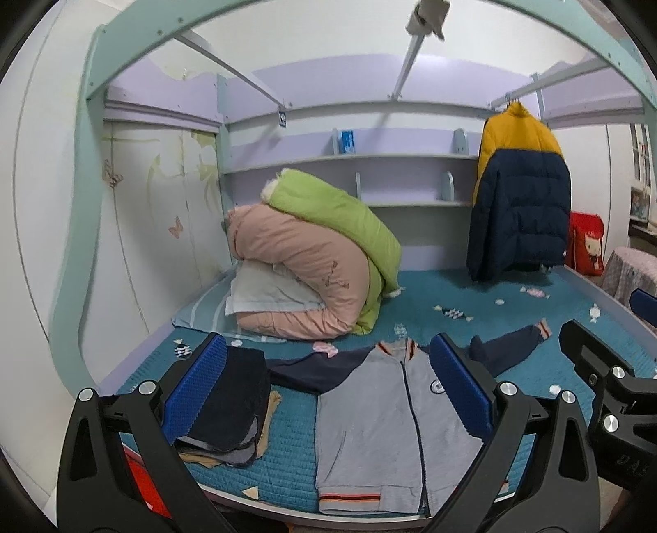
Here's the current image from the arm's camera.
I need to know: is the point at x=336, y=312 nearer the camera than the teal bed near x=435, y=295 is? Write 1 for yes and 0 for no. 1
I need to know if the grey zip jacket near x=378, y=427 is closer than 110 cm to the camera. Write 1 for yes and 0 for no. 1
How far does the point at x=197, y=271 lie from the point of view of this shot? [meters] 1.054 m.
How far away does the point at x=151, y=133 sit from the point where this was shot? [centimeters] 69.1 cm.
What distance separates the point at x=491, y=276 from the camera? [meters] 0.958 m.
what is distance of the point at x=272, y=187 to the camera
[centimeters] 83.8 cm.
